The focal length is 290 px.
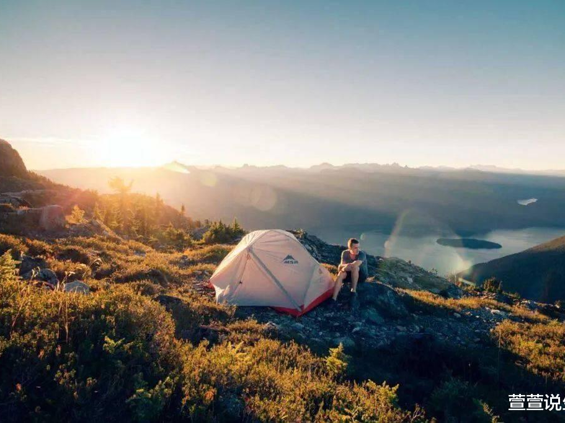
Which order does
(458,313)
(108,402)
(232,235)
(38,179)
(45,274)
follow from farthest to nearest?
(38,179), (232,235), (458,313), (45,274), (108,402)

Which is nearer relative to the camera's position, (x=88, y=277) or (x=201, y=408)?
(x=201, y=408)

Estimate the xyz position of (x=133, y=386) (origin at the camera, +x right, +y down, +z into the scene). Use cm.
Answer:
(-192, 227, 387)

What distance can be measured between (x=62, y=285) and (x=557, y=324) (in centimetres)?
1644

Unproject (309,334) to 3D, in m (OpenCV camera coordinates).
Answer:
(0.81, 3.62, 8.59)

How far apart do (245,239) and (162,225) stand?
93.6ft

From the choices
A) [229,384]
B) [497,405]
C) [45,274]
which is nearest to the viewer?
[229,384]

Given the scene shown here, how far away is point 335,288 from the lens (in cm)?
1062

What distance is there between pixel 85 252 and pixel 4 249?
8.91ft

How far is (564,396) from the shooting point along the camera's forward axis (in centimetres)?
591

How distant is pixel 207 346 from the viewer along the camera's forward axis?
6425 mm

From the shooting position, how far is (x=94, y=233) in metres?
18.5

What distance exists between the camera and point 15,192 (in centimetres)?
2569

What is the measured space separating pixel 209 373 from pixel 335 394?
2.06 metres

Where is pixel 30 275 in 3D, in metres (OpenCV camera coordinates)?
(-7.50, 1.94, 8.98)

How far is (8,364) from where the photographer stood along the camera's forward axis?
3632 millimetres

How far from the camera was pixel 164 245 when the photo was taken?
74.6 ft

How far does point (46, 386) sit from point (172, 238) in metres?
22.5

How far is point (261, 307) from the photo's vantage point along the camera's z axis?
1034 cm

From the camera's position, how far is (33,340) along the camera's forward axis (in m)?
3.99

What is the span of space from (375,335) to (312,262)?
3356 mm

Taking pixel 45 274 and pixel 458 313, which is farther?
pixel 458 313

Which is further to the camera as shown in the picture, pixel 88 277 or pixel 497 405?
pixel 88 277
